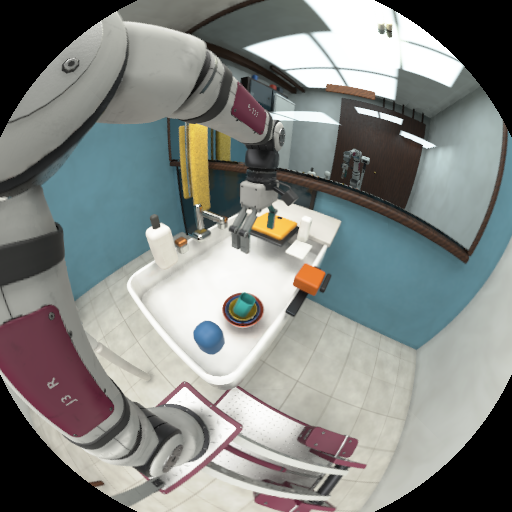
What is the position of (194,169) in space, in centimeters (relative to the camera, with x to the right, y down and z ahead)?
(-50.7, -71.4, 121.5)

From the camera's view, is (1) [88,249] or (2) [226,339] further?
(1) [88,249]

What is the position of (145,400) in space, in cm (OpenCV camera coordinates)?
(-80.0, 104.7, 72.1)

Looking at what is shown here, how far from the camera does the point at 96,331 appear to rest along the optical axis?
1028mm

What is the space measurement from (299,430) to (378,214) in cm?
136.9

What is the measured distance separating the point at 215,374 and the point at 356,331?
141.5 cm

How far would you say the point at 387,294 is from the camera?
105.7 centimetres

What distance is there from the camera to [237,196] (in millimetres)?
1476

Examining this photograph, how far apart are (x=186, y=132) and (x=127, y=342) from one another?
190.8 centimetres

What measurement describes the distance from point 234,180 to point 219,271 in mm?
957

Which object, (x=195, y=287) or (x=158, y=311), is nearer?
(x=158, y=311)

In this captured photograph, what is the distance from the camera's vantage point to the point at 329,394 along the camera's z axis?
87.3 centimetres

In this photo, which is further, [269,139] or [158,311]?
[158,311]

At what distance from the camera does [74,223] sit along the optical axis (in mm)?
1026

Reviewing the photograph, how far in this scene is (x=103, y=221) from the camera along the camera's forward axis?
53.02 inches

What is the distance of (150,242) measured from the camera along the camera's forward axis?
53.7 cm

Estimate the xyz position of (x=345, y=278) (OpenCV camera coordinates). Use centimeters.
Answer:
(73.0, 18.4, 124.8)

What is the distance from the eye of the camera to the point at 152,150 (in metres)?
1.489

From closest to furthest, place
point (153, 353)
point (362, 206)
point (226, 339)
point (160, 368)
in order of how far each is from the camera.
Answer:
1. point (226, 339)
2. point (362, 206)
3. point (160, 368)
4. point (153, 353)

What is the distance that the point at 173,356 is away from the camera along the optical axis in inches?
41.70

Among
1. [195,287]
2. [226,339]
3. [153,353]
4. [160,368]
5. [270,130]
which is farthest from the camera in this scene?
[153,353]

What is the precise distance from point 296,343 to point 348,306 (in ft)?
1.926

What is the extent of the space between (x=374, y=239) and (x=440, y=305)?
887 millimetres
